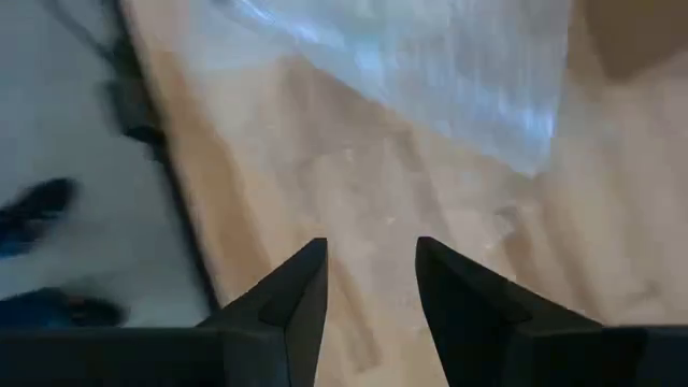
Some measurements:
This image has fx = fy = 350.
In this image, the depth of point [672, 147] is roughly 14.2 inches.
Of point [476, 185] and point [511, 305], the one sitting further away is point [476, 185].
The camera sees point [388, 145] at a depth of 13.5 inches.
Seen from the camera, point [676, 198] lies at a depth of 13.9 inches.
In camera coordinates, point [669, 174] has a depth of 14.0 inches.
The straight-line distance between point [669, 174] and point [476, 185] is 8.1 inches.
